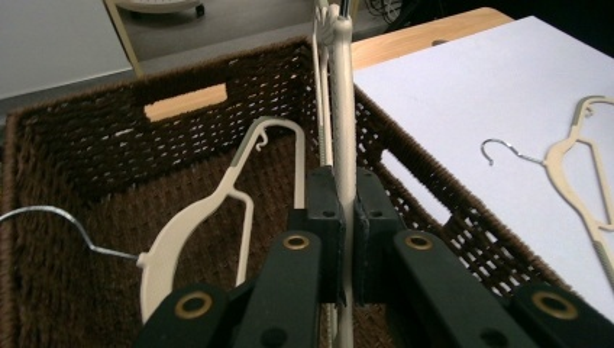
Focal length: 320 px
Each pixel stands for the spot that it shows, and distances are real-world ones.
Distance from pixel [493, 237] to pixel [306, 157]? about 217 mm
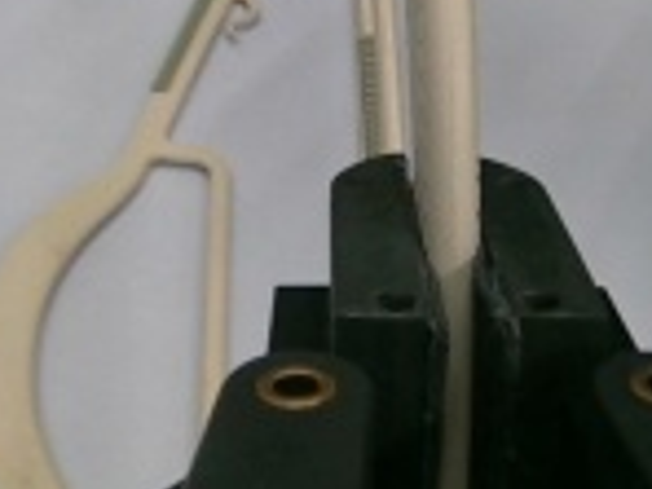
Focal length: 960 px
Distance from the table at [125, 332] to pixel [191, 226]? about 44 mm
